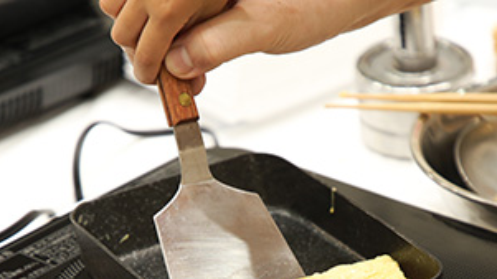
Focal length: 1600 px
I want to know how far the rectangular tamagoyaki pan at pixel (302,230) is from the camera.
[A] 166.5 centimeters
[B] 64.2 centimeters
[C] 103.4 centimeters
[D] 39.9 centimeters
[C] 103.4 centimeters

